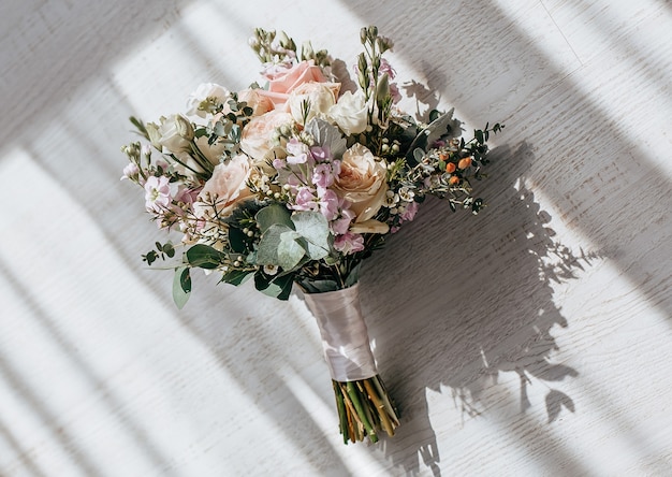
Operator: what depth is the bridal bouquet at (x=303, y=191) at
(in mm) Just the number.
Robot: 887
Operator: distance from camera to the cream rose at (x=362, y=182) (mm)? Just the number.
Robot: 904
Operator: When you look at this photo, can you tell me which of the two, the pink flower cluster at (x=319, y=190) or the satin ribbon wrap at (x=342, y=334), is positioned farther away from the camera that took it?
Robot: satin ribbon wrap
Operator: Find the depth of pixel (x=630, y=289). (in mm) Just the number.
Robot: 1008
Operator: What's the z-distance of pixel (x=453, y=355) from the camera (mm)? Just the number.
Robot: 1063
